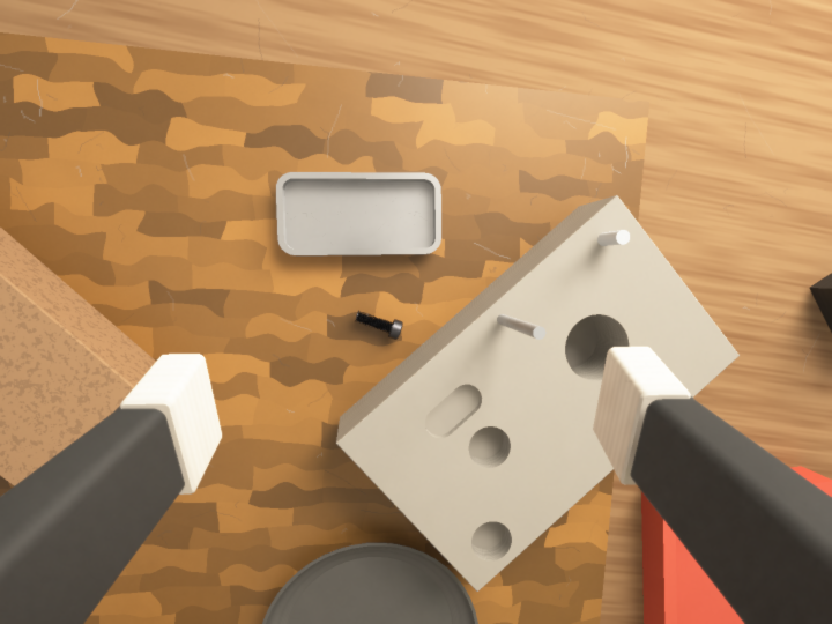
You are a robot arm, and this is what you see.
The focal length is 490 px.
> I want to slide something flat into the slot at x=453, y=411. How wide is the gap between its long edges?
Approximately 2 centimeters
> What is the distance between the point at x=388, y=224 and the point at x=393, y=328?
Approximately 6 centimeters
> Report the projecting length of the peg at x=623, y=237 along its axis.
Approximately 2 centimeters
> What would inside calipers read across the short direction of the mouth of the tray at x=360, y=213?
Approximately 4 centimeters
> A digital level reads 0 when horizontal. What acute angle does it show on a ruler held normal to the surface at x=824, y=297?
Approximately 0°
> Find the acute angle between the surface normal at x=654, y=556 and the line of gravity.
Approximately 90°
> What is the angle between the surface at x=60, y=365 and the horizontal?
Approximately 0°
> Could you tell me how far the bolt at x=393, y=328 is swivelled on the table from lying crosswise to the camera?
Approximately 20°
